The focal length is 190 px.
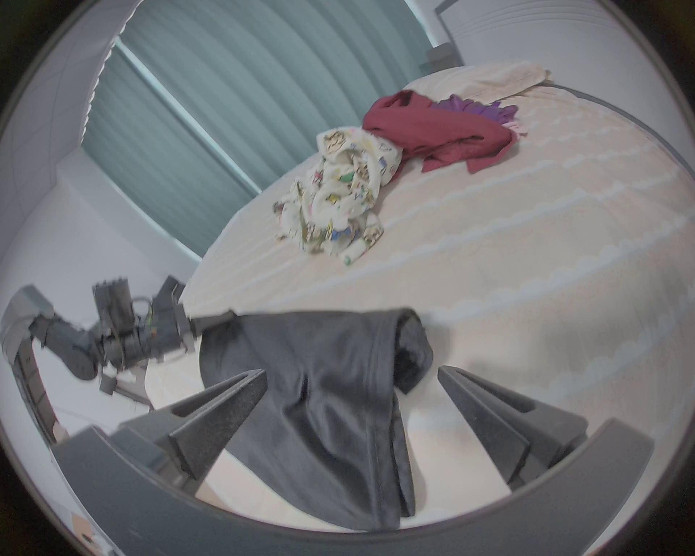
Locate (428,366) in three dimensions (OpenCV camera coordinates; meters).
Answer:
(0.059, 0.064, 0.122)

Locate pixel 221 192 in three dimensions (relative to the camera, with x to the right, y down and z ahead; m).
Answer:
(-1.231, -0.849, 1.534)

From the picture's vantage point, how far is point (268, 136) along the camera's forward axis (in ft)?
3.85

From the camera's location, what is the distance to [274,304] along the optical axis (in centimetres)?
28.3

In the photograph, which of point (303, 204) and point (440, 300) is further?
point (303, 204)

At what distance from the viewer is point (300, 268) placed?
30.0 centimetres

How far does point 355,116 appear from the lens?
1.07 meters

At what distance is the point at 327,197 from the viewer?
24.9 centimetres

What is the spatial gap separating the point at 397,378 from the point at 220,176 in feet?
6.65

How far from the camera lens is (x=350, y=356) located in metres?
0.14

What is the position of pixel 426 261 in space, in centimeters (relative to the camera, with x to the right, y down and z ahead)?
(8.0, -1.7, 18.0)

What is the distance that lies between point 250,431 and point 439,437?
0.18 metres

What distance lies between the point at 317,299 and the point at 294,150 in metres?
1.52

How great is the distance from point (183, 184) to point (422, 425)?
94.88 inches

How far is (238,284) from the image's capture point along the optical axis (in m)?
0.43

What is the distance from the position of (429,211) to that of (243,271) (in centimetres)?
45.4

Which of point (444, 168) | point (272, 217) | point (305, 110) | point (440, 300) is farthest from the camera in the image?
point (305, 110)

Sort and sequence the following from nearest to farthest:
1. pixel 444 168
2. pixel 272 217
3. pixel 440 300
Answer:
1. pixel 440 300
2. pixel 444 168
3. pixel 272 217

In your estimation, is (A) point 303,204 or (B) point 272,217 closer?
(A) point 303,204

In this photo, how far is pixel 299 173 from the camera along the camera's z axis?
0.85 m

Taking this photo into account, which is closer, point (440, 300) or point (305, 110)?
point (440, 300)

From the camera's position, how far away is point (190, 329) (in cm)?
20.1

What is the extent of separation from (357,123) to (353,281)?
143.4cm
